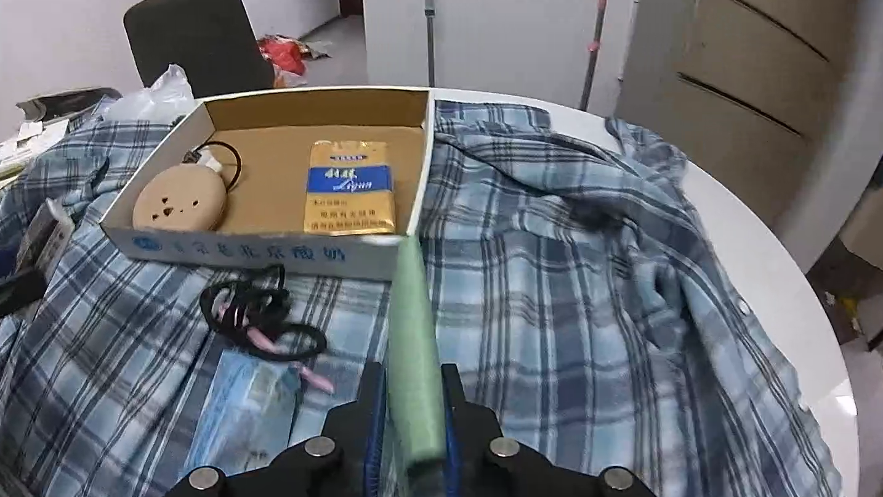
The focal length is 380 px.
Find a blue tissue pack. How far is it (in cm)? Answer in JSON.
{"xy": [247, 408], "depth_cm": 15.0}
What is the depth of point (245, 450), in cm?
14.6
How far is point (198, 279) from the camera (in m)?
0.229
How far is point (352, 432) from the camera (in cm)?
8.7
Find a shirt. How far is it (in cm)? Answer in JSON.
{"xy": [592, 309], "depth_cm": 20.3}
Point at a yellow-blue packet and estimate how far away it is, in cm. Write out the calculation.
Position in the image: (351, 192)
Edges: (306, 187), (392, 187)
Apparent size = 392 - 306 = 86 px
True size ≈ 5.3 cm
Depth = focal length × true size / apparent size = 380 × 5.3 / 86 = 23.4 cm
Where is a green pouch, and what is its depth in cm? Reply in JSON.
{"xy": [416, 353], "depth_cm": 11.6}
